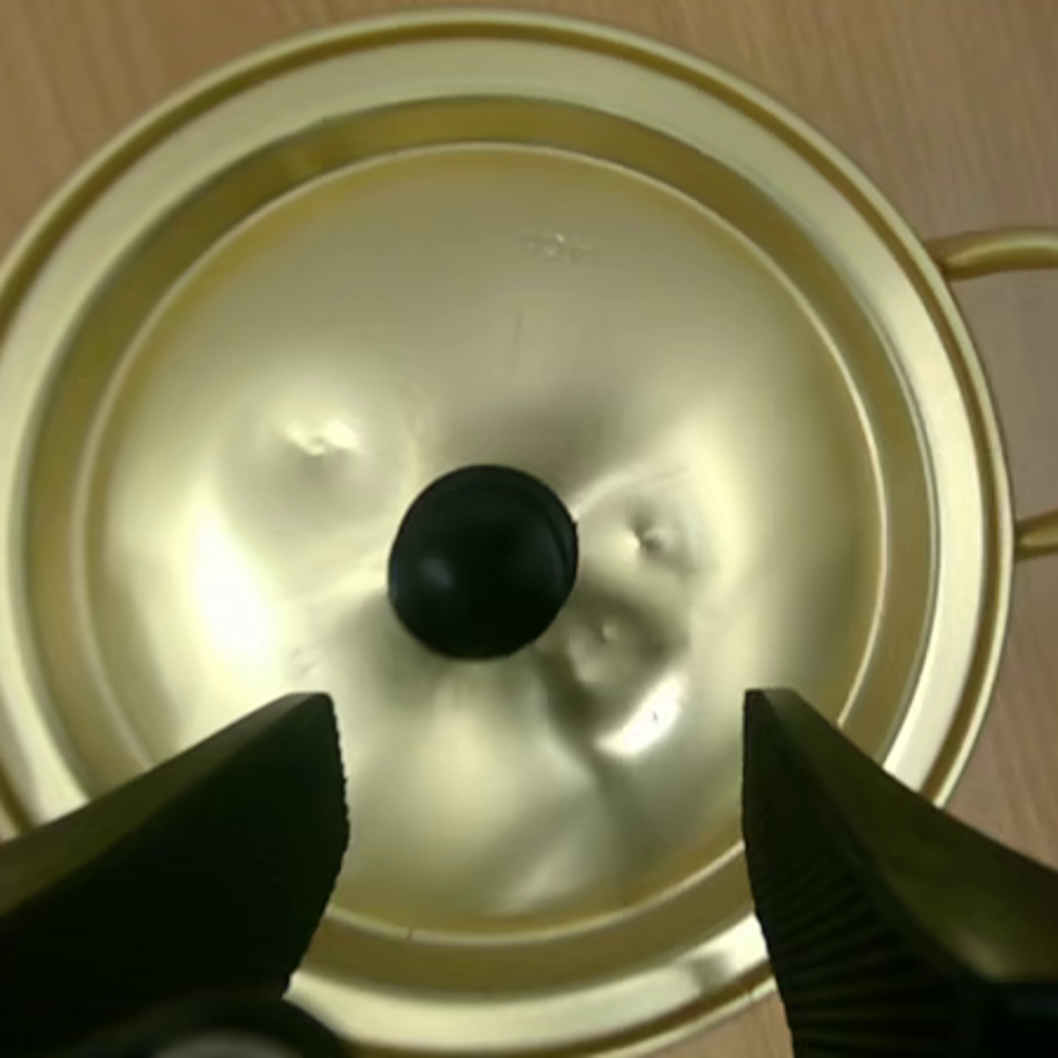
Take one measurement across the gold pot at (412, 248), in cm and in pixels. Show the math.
Actual size ≈ 17.4 cm
Opposite edges: (36, 222), (955, 777)
Size in the image = √((955 - 36)² + (777 - 222)²) = 1074 px
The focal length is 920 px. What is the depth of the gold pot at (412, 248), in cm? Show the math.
Depth = focal length · actual size / size in the image = 920 · 17.4 / 1074 = 14.9 cm
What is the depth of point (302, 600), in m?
0.15
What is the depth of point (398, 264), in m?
0.15
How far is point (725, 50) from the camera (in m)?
0.22
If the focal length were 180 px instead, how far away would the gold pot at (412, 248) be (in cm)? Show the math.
Depth = focal length · actual size / size in the image = 180 · 17.4 / 1074 = 2.9 cm
